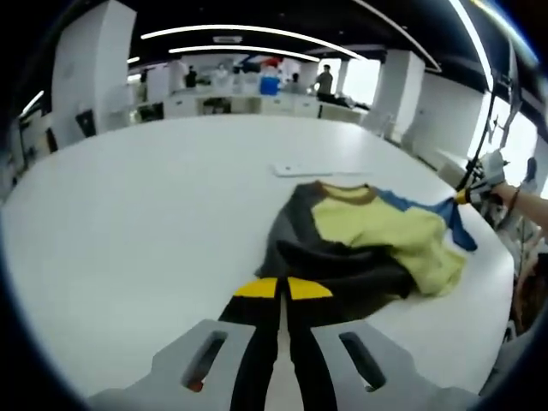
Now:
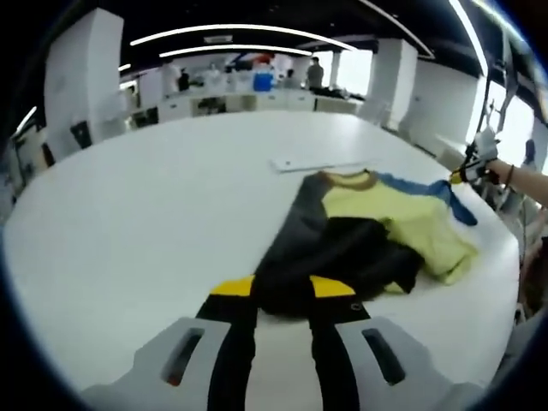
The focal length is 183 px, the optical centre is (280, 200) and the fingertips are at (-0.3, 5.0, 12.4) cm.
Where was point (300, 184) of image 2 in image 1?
[291, 192]
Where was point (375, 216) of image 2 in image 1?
[370, 230]
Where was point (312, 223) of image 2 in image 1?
[301, 231]
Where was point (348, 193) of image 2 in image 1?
[343, 206]
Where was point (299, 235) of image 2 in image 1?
[287, 240]
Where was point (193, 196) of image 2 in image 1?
[192, 195]
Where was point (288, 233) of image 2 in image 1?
[276, 238]
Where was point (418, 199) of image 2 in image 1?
[416, 214]
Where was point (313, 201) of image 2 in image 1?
[303, 210]
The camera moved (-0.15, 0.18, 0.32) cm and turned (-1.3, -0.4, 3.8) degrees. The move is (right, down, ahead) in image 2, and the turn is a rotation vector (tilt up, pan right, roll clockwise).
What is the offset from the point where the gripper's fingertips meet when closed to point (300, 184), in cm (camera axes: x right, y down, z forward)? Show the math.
Match in image 1: (291, 192)
Lens distortion: small
With the camera's turn undone = (291, 192) rotated by (1.3, 0.4, -3.8) degrees = (292, 187)
Shift in x = 292 − 300 = -8 px, too small to triangulate
Depth ≈ 31.7 cm
Right of the camera = (x − centre x) × depth / focal length = (300 − 280) × 31.7 / 183 = 3.5 cm
Down from the camera = (y − centre y) × depth / focal length = (184 − 200) × 31.7 / 183 = -2.8 cm
Offset = (right, down, depth) − fingertips = (3.5, -2.8, 31.7) − (-0.3, 5.0, 12.4) = (3.8, -7.8, 19.3) cm
Would the fingertips close on that exact spot? no
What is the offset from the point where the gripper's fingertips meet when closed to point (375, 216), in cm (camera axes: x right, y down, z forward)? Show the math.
Match in image 1: (370, 230)
Lens distortion: small
With the camera's turn undone = (370, 230) rotated by (1.3, 0.4, -3.8) degrees = (373, 220)
Shift in y = 220 − 216 = 4 px, too small to triangulate
Depth ≈ 25.3 cm
Right of the camera ≈ 14.6 cm
Down from the camera ≈ 2.3 cm
Offset = (right, down, depth) − fingertips = (14.6, 2.3, 25.3) − (-0.3, 5.0, 12.4) = (14.9, -2.7, 12.9) cm
Would the fingertips close on that exact spot? no
